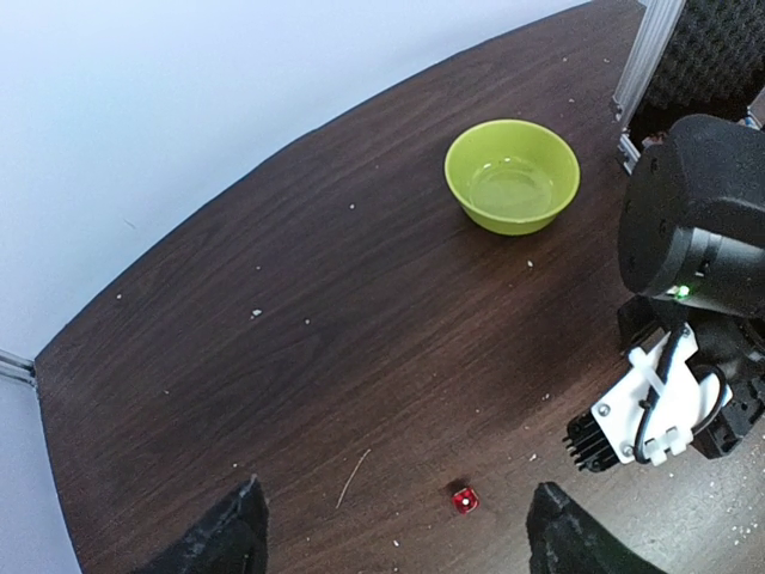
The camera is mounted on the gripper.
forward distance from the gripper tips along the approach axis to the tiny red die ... 11.9 centimetres
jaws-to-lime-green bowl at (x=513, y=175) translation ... 10.9 centimetres to the right, 4.7 centimetres up and 30.8 centimetres forward
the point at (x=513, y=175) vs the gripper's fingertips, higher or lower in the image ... higher
